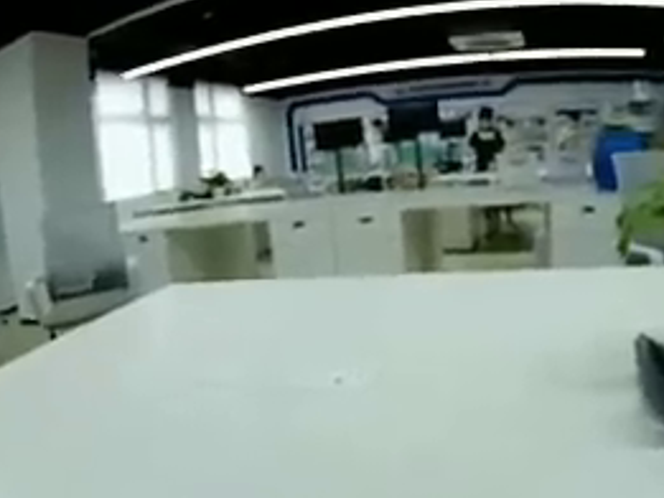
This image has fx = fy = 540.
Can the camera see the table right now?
yes
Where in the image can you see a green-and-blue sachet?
There isn't a green-and-blue sachet in this view.
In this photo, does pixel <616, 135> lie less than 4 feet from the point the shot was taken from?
no
